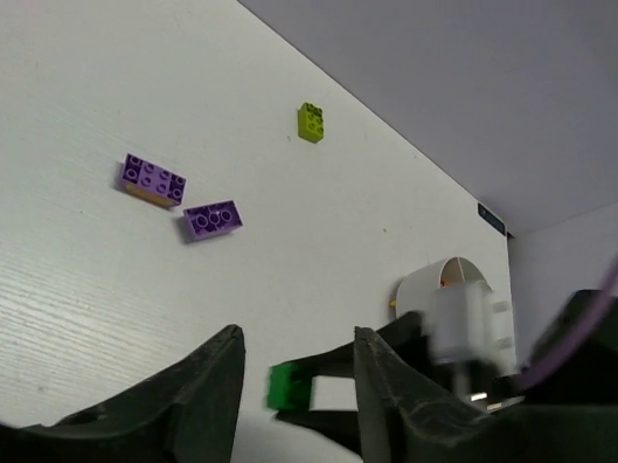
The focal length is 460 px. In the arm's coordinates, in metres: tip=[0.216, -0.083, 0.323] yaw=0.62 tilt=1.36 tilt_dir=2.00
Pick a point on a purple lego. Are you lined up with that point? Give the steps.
Purple lego: at (210, 221)
Spot straight below the gripper: (49, 417)
Offset right in the picture: about 0.106 m
Offset up in the picture: about 0.209 m
Picture right, in the arm's axes = (cos(yaw), sin(yaw)) = (cos(0.62), sin(0.62)) = (0.814, 0.581)
Picture up, in the arm's axes = (-sin(yaw), cos(yaw)) = (-0.581, 0.814)
Move = offset right * picture right + offset up * picture up = 0.106 * (0.814, 0.581) + 0.209 * (-0.581, 0.814) = (-0.035, 0.232) m
New position = tip + move = (0.216, -0.083) + (-0.035, 0.232) = (0.181, 0.149) m
Length of the move = sqrt((-0.035)^2 + 0.232^2) = 0.235 m
Lined up (within 0.02 m)? 0.235 >= 0.02, so no
